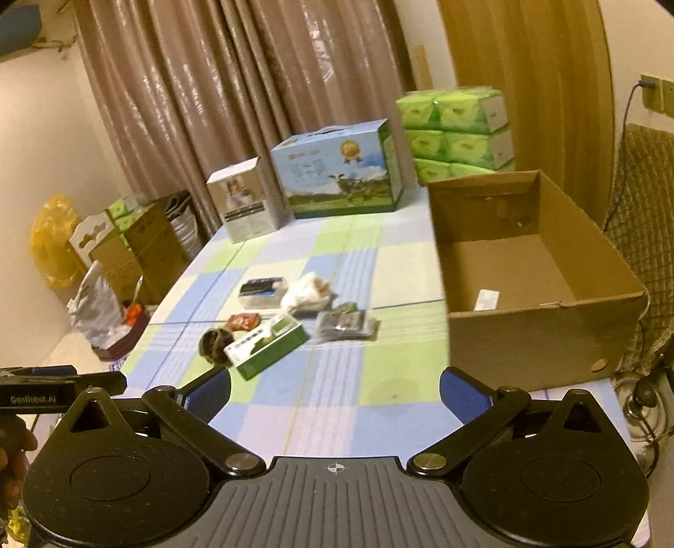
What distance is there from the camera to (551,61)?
0.546 m

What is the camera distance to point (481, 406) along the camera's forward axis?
0.091 metres

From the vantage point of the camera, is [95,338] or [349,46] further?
[349,46]

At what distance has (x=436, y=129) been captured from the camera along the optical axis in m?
0.659

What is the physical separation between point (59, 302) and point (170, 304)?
129.1 cm

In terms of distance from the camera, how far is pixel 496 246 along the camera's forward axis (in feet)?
1.707

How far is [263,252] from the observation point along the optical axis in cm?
73.2

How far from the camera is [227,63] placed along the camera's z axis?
1.294 metres

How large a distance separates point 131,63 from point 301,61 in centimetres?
103.6

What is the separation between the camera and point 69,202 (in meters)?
1.220

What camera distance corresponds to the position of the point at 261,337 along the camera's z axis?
0.451m

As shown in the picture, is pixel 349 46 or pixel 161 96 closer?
pixel 349 46

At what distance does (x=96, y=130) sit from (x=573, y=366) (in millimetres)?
2458

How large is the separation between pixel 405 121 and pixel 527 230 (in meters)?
0.404

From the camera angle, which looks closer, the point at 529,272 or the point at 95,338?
the point at 529,272

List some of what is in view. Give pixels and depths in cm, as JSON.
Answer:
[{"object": "open cardboard box", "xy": [529, 339], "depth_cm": 24.8}, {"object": "slim white box", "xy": [486, 300], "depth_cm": 37.3}]

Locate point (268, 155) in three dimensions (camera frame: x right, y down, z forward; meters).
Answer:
(-0.353, -0.625, 1.581)

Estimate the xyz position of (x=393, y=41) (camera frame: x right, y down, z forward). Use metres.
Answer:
(0.264, -1.086, 1.195)
